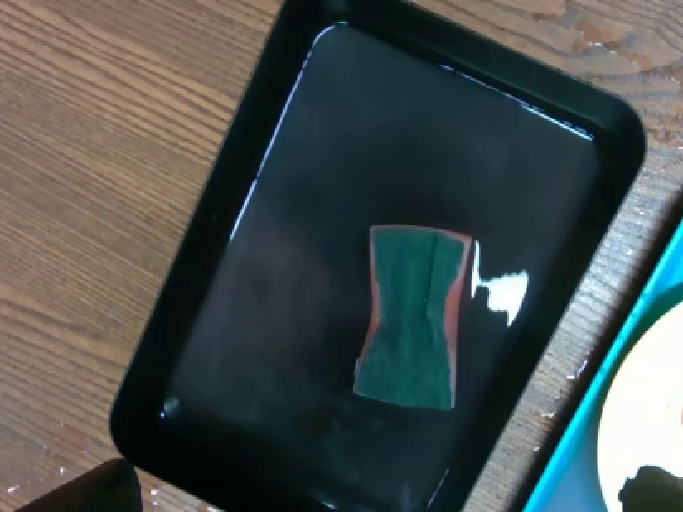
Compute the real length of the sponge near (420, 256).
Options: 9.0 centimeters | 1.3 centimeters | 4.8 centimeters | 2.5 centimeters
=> 9.0 centimeters
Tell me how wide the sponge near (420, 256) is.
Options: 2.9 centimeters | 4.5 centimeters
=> 4.5 centimeters
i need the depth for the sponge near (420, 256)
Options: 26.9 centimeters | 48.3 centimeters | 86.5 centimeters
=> 26.9 centimeters
